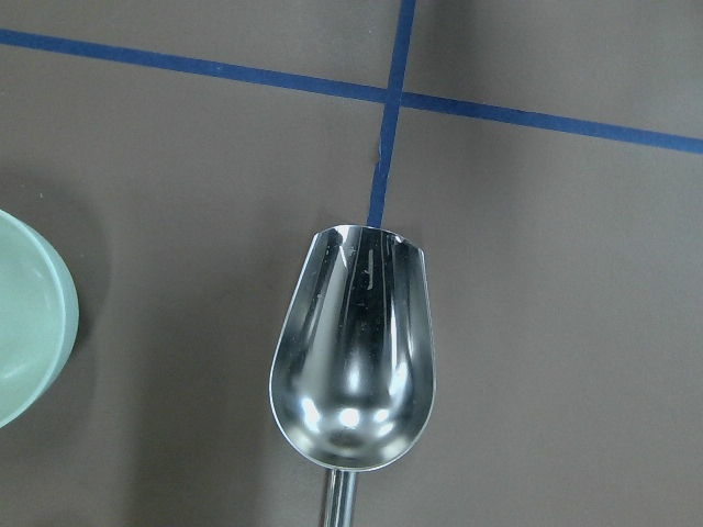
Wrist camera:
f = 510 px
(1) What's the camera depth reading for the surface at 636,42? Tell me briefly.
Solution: Close to 13.8 in.
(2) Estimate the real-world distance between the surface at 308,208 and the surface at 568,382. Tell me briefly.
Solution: Looks like 8.3 in.
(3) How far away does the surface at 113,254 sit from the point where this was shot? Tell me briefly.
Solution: Its depth is about 13.2 in.
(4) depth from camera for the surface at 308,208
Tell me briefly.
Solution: 13.4 in, roughly.
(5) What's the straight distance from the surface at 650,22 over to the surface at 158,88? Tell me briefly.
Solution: About 13.4 in.
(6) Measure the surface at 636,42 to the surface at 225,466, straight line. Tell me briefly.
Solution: Roughly 15.8 in in a straight line.
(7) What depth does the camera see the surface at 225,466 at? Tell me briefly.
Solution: The depth is 13.2 in.
